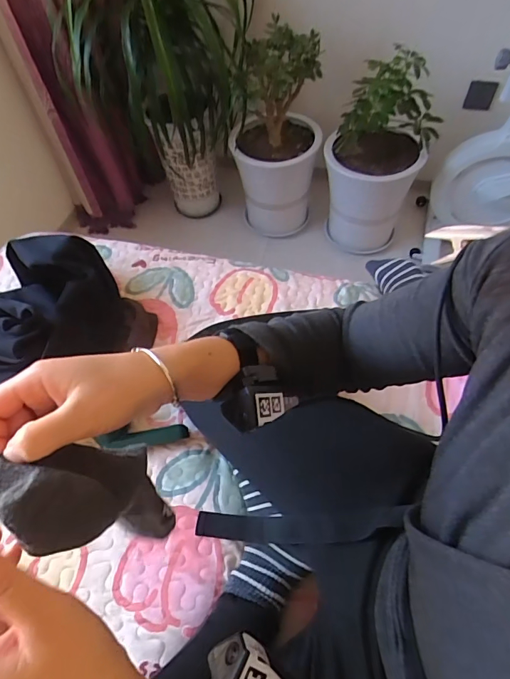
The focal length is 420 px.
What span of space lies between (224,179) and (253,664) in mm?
1705

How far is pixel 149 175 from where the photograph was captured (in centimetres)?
167.2

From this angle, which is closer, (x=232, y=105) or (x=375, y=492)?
(x=375, y=492)

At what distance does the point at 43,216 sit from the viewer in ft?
5.420

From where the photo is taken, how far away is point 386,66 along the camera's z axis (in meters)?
1.244

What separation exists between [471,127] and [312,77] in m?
0.652

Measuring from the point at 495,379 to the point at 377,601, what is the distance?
0.908 feet

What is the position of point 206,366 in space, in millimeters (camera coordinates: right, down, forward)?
(-37, 20, 316)

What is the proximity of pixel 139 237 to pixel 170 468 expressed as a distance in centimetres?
136.2

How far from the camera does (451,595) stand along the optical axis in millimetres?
249

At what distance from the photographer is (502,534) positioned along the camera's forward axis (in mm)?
231

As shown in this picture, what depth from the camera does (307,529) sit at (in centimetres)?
50.1

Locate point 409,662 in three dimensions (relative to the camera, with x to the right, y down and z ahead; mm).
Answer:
(136, 285, 368)

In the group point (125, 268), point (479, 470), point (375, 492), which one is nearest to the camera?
point (479, 470)

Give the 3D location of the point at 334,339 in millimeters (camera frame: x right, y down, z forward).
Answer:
(75, 0, 397)

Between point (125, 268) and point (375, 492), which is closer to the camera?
point (375, 492)

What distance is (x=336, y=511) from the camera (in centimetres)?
49.3

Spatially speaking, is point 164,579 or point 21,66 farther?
point 21,66

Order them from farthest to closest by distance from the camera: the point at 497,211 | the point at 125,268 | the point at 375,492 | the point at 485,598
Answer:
the point at 497,211 → the point at 125,268 → the point at 375,492 → the point at 485,598

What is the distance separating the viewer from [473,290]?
0.916ft

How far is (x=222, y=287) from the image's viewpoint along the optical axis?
80.4 centimetres

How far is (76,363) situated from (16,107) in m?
1.456

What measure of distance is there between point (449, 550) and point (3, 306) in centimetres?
67.1
